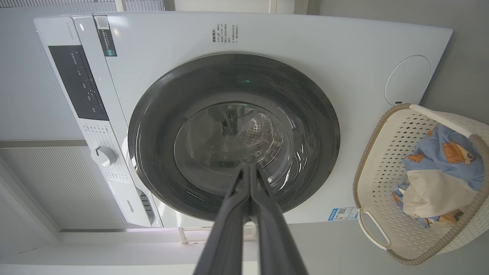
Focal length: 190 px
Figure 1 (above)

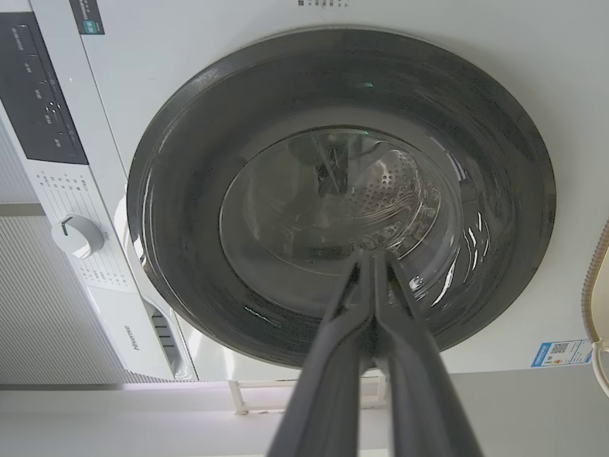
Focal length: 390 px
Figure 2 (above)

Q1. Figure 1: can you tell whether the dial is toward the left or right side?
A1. Left.

